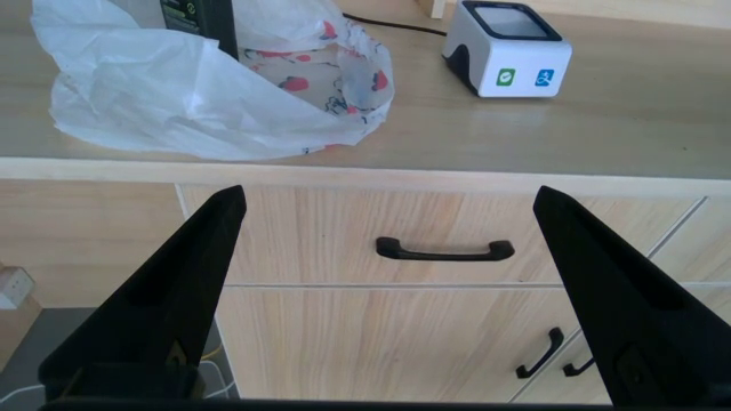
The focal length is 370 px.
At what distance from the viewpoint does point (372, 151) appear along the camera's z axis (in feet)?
0.934

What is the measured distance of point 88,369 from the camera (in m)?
0.064

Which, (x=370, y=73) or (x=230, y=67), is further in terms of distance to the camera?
(x=370, y=73)

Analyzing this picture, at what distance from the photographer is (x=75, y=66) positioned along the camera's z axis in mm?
218

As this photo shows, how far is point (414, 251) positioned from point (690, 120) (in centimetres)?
34.1

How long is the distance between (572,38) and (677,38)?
0.238m

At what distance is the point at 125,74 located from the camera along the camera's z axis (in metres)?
0.209

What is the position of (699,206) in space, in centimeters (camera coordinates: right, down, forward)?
(28.9, -0.6, 31.9)

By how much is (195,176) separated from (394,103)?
18.7cm

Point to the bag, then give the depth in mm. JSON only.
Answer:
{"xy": [217, 85], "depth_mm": 218}

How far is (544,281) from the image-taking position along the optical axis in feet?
1.252

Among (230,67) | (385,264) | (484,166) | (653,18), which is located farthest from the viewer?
(653,18)

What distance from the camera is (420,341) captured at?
1.506 ft

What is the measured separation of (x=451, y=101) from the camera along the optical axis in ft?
1.205

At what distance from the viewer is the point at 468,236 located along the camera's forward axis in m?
0.322

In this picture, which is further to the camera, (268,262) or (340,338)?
(340,338)

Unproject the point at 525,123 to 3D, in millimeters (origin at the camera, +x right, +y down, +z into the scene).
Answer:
(151, -83, 348)

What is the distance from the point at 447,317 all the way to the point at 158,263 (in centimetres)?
37.7
